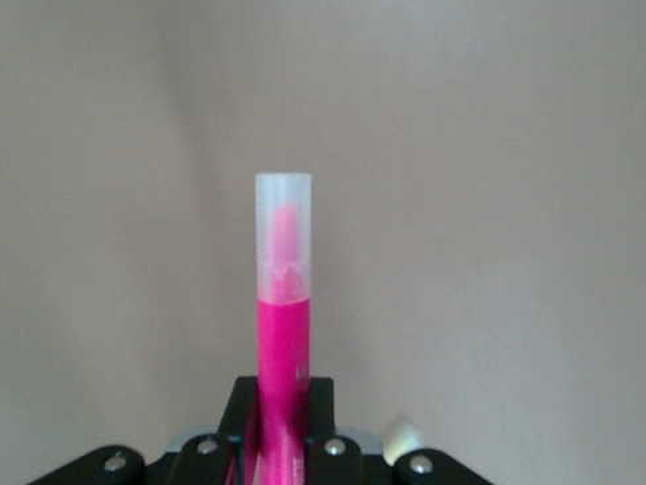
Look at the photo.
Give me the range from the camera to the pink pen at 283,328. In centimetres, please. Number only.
14.2
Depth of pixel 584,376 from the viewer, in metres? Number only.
0.340
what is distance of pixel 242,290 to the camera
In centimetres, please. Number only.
33.1
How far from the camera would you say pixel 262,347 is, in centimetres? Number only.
14.5
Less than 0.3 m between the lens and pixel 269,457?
yes
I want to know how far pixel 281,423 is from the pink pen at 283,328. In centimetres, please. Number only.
2.7
